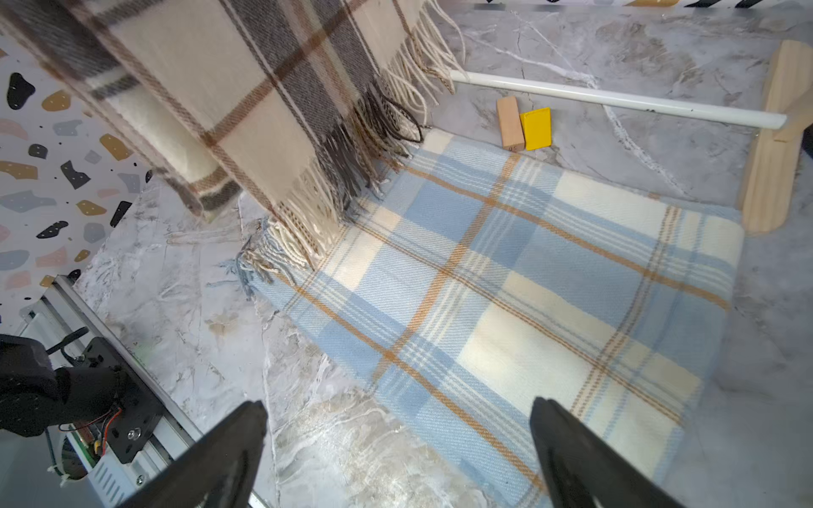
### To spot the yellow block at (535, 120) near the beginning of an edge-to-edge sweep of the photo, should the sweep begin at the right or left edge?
Right

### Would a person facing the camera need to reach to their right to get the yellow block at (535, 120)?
No

